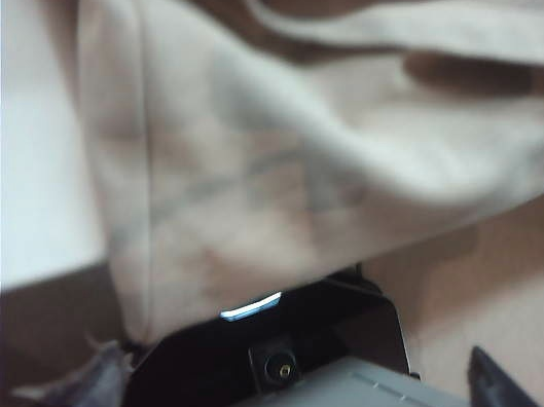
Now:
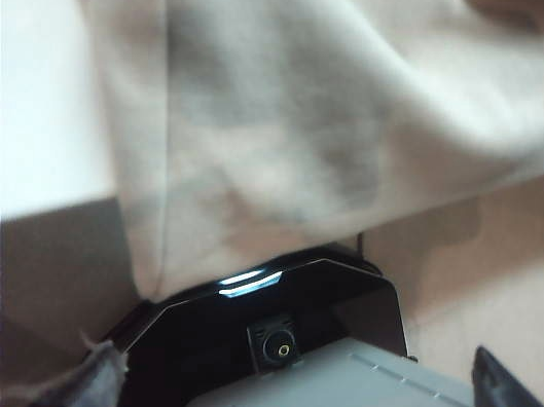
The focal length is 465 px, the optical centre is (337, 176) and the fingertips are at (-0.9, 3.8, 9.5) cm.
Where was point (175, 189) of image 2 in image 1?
[158, 254]
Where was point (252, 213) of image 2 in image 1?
[228, 267]
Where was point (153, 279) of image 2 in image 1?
[143, 328]
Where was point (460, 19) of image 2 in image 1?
[406, 92]
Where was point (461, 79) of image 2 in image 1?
[412, 141]
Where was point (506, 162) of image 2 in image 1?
[458, 208]
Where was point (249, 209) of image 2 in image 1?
[225, 264]
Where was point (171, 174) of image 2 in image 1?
[154, 241]
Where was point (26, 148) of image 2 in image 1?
[29, 228]
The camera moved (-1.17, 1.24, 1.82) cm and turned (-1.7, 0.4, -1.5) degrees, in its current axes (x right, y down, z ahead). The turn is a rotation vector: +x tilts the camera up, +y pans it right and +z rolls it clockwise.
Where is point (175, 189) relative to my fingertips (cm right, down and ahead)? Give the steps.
Match in image 1: (158, 254)
Lens distortion: small
With the camera's turn undone = (158, 254) rotated by (1.7, -0.4, 1.5) degrees = (153, 235)
Shift in y = 235 − 189 = 46 px
Pixels from centre = 235 − 176 = 59 px
Depth = (focal length × move down − pixels from centre × move ahead) ÷ shift = (465 × 1.24 − 59 × 1.82) ÷ 46 = (576.6 − 107.38) ÷ 46 = 469.22 ÷ 46 = 10.2 cm
Right of the camera = (x − centre x) × depth ÷ focal length = (175 − 337) × 10.2 ÷ 465 = -3.6 cm
Down from the camera = (y − centre y) × depth ÷ focal length = (189 − 176) × 10.2 ÷ 465 = 0.3 cm
Offset = (right, down, depth) − fingertips = (-3.6, 0.3, 10.2) − (-0.9, 3.8, 9.5) = (-2.7, -3.5, 0.7) cm
Between the fingers? no
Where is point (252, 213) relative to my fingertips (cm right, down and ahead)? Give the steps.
Match in image 1: (228, 267)
Lens distortion: small
With the camera's turn undone = (228, 267) rotated by (1.7, -0.4, 1.5) degrees = (223, 250)
Shift in y = 250 − 213 = 37 px
Pixels from centre = 250 − 176 = 74 px
Depth = (focal length × move down − pixels from centre × move ahead) ÷ shift = (465 × 1.24 − 74 × 1.82) ÷ 37 = (576.6 − 134.68) ÷ 37 = 441.92 ÷ 37 = 11.9 cm
Right of the camera = (x − centre x) × depth ÷ focal length = (252 − 337) × 11.9 ÷ 465 = -2.2 cm
Down from the camera = (y − centre y) × depth ÷ focal length = (213 − 176) × 11.9 ÷ 465 = 0.9 cm
Offset = (right, down, depth) − fingertips = (-2.2, 0.9, 11.9) − (-0.9, 3.8, 9.5) = (-1.3, -2.9, 2.4) cm
Between the fingers? no
